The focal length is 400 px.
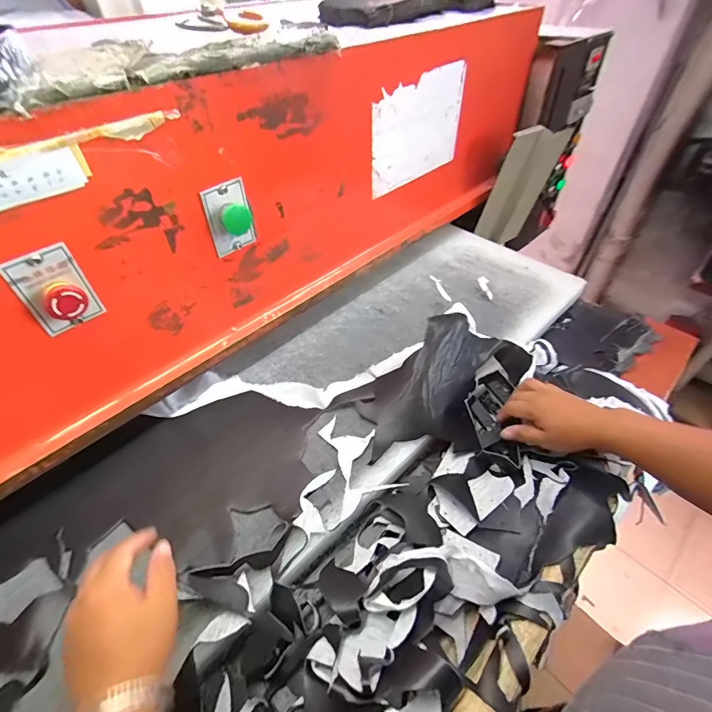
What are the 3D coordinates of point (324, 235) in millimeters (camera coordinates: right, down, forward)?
(-53, -202, 666)

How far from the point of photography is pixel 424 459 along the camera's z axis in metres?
0.58

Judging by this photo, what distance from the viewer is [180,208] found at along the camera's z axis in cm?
46.4

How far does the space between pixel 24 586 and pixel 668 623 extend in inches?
68.57

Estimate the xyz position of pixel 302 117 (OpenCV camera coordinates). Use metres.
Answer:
(-0.069, -0.311, 0.517)

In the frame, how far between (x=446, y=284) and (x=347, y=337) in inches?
9.98

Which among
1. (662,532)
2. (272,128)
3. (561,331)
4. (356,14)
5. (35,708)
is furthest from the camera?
(662,532)

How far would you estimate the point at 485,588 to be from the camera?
0.41m

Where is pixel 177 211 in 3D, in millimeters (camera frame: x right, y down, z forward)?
(-208, -168, 463)

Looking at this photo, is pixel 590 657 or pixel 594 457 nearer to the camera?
pixel 594 457

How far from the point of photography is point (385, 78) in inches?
22.88

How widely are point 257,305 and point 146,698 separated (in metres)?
0.47

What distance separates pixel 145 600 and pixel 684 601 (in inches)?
65.64

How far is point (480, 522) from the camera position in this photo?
48.8 centimetres

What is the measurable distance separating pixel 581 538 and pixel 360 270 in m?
0.53

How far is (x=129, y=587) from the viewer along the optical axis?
31.4 cm

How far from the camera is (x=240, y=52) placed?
41.9 centimetres

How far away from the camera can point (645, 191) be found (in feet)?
5.52

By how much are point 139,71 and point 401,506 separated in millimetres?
554

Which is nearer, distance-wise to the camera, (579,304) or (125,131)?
(125,131)

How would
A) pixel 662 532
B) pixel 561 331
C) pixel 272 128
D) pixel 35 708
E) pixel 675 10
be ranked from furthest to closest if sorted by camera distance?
pixel 662 532 → pixel 675 10 → pixel 561 331 → pixel 272 128 → pixel 35 708

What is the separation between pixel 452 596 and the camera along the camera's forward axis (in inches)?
17.00

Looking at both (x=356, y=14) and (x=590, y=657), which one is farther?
(x=590, y=657)
